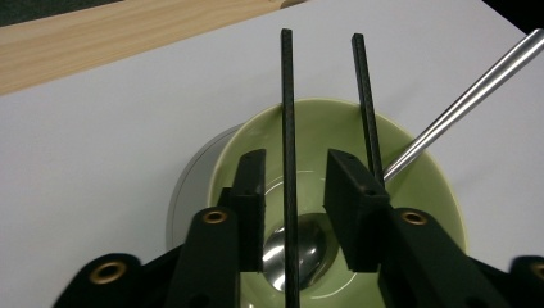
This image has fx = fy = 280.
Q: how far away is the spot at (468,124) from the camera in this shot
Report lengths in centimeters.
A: Approximately 26.1 cm
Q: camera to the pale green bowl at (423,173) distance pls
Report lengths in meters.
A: Approximately 0.150 m
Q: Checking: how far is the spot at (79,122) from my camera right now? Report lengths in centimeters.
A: Approximately 19.3 cm
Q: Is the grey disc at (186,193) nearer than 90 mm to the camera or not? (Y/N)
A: N
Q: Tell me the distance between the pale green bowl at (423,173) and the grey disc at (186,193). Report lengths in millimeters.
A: Approximately 142 mm
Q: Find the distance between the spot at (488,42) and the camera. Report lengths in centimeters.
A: Approximately 32.6 cm
